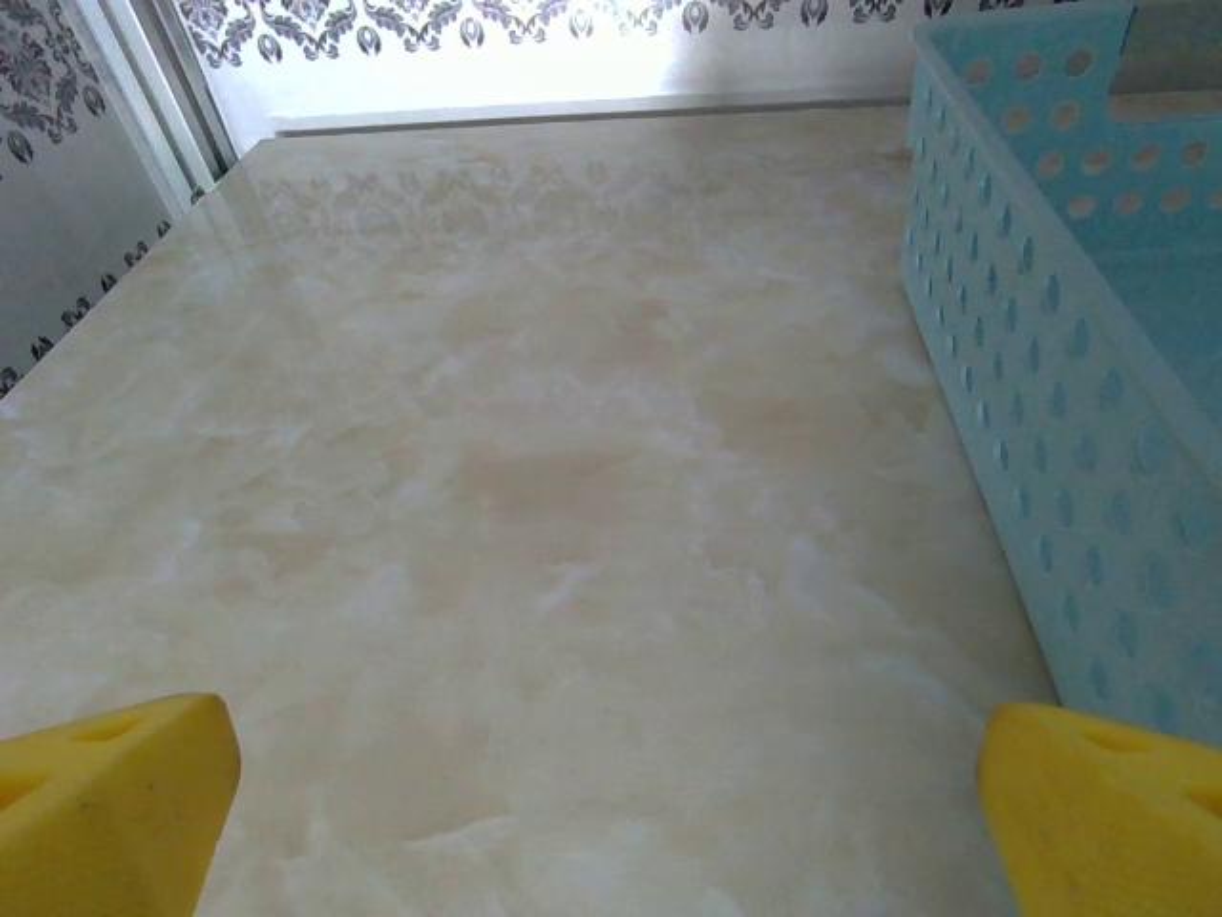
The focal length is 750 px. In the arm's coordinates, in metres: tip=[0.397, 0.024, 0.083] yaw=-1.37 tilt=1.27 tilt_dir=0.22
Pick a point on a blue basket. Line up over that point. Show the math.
Blue basket: at (1062, 237)
Where the gripper would land: (626, 912)
Offset right in the picture: about 0.088 m
Offset up in the picture: about 0.087 m
Picture right, in the arm's axes = (cos(yaw), sin(yaw)) = (cos(-1.37), sin(-1.37)) = (0.199, -0.980)
Picture up, in the arm's axes = (-sin(yaw), cos(yaw)) = (0.980, 0.199)
Move = offset right * picture right + offset up * picture up = 0.088 * (0.199, -0.980) + 0.087 * (0.980, 0.199) = (0.103, -0.069) m
Target = tip + move = (0.397, 0.024) + (0.103, -0.069) = (0.500, -0.045) m
Length of the move = sqrt(0.103^2 + (-0.069)^2) = 0.124 m
Lined up before the move (within 0.02 m)? 0.124 >= 0.02, so no
